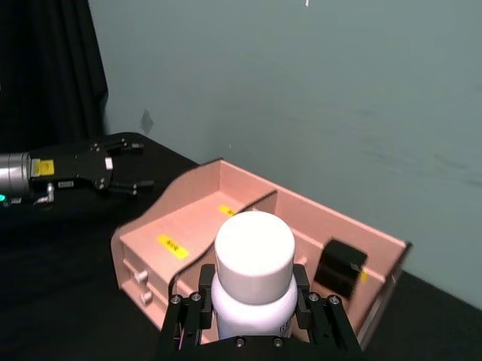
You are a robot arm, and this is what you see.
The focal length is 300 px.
Q1. Does a 6 centimetres opening suffice to grasp the cap across its width?
a: No
b: Yes
A1. b

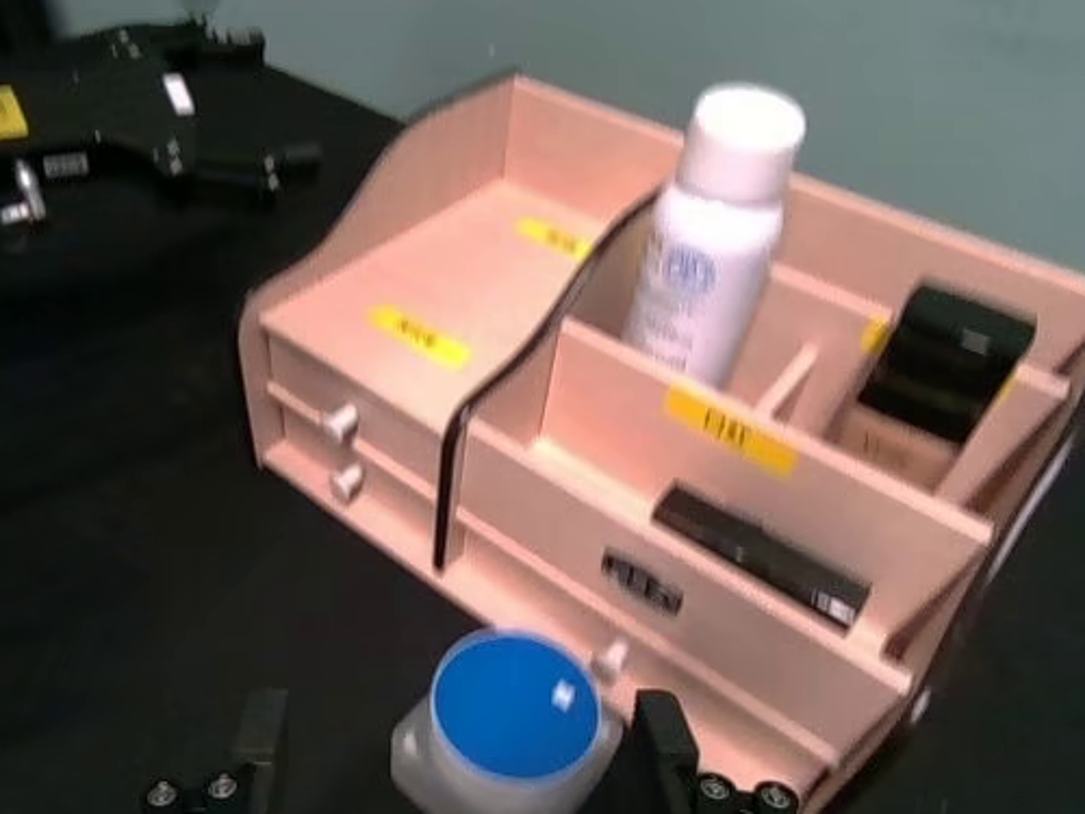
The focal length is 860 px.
Q2. Does a 2.8 centimetres opening suffice to grasp the blue lid across its width?
a: Yes
b: No
A2. b

